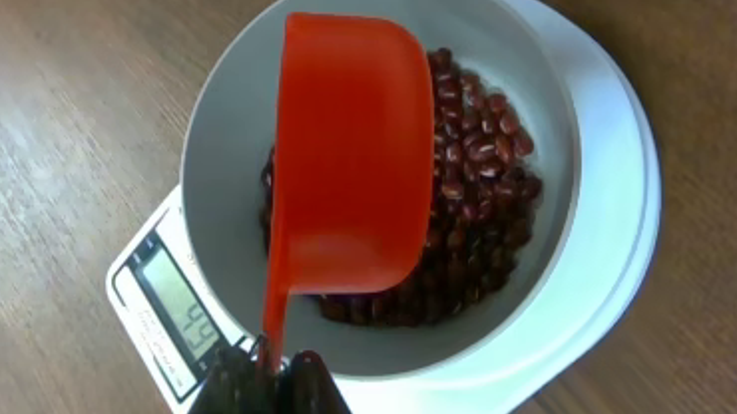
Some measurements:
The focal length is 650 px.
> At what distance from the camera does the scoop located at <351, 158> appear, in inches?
4in.
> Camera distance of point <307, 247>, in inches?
4in.
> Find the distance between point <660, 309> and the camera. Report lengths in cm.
24cm.
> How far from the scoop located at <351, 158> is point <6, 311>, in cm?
32cm.
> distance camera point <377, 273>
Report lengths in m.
0.11m.
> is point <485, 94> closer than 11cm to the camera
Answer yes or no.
No.
